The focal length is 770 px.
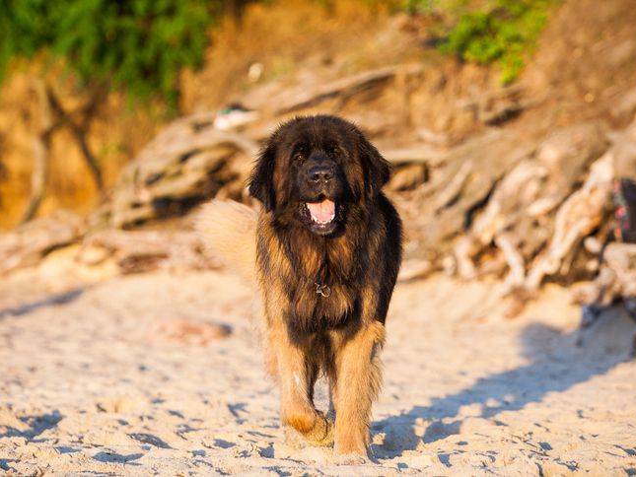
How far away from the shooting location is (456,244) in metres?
10.4

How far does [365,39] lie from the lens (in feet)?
49.7

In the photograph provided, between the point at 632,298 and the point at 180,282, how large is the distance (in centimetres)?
713

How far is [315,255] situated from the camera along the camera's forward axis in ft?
14.0

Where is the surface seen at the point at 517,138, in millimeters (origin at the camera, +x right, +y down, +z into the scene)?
(2764, -1389, 10598)

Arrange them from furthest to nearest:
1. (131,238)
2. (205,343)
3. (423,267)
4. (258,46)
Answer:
(258,46)
(131,238)
(423,267)
(205,343)

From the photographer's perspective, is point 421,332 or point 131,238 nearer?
point 421,332

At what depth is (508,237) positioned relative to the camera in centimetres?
945

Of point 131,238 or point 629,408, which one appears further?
point 131,238

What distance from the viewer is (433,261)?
1055 centimetres

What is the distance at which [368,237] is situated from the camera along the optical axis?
436cm

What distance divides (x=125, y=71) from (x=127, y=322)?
8.85m

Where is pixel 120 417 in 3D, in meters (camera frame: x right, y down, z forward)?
(-1.37, 1.24, 5.32)

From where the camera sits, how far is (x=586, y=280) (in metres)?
8.93

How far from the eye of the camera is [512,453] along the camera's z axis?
13.4 ft

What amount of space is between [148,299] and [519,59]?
702 cm

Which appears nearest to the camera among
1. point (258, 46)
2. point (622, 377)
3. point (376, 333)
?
point (376, 333)

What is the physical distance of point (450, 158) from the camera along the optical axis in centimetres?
1135

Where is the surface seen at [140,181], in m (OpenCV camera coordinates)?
(-3.13, -1.00, 13.53)

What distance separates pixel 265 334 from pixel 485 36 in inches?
370

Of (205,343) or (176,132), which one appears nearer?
(205,343)

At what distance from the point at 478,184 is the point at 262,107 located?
502cm

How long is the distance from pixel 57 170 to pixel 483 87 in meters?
11.2
